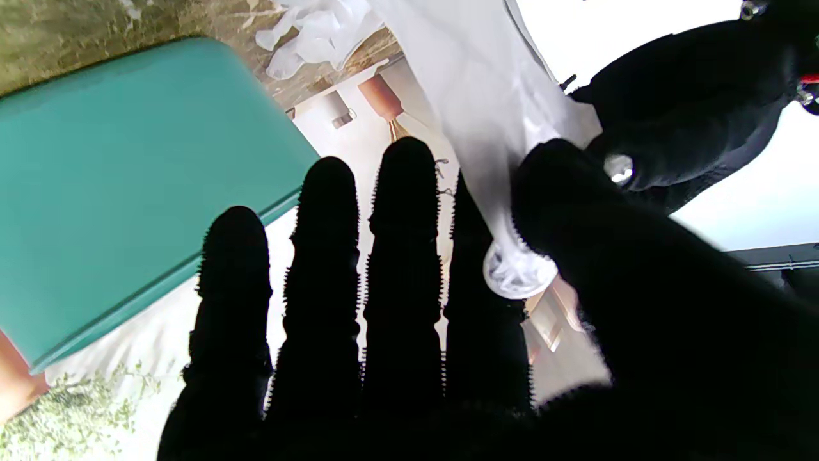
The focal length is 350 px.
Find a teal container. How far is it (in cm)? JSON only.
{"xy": [149, 141], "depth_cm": 23.5}
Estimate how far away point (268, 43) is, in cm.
33.0
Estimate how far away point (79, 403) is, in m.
0.470
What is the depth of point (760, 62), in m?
0.139
